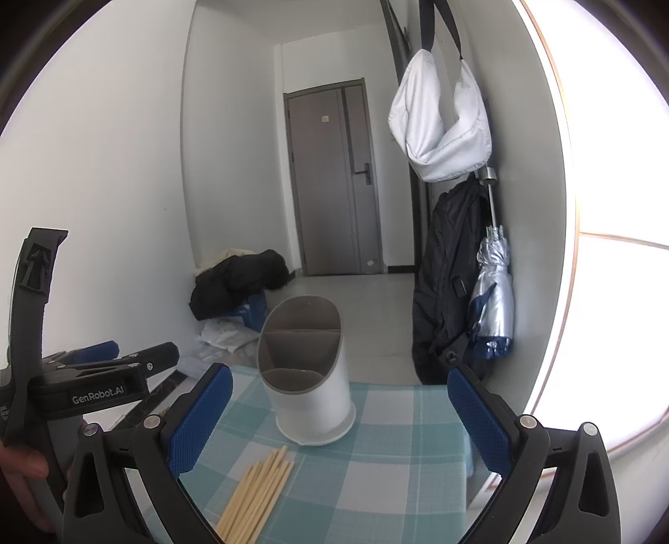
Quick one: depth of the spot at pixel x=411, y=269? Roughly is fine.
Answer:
249 cm.
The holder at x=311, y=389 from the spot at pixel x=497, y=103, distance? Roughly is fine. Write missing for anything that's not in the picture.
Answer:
53 cm.
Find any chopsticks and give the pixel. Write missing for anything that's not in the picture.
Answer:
x=259, y=493
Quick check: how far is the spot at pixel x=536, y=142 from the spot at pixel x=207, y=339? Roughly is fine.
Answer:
145 cm.
